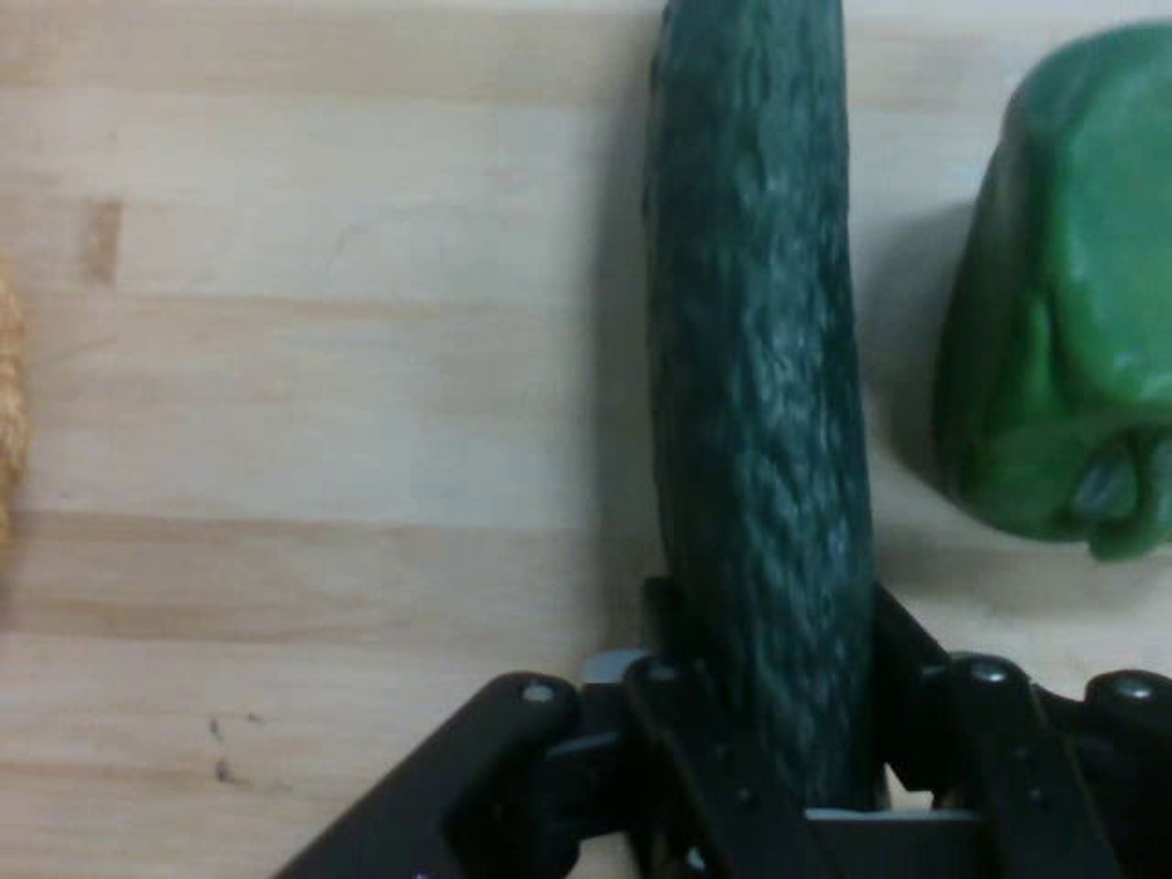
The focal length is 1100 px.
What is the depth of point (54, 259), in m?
0.23
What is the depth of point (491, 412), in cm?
22.1
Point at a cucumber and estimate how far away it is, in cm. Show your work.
Pixel: (762, 420)
Edge pixels: (653, 407), (859, 395)
Span in pixels = sqrt((859 - 653)**2 + (407 - 395)**2) = 206 px
Physical span ~ 3.1 cm
Distance = focal length * physical span / span in pixels = 1100 * 3.1 / 206 = 16.6 cm
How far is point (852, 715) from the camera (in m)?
0.15
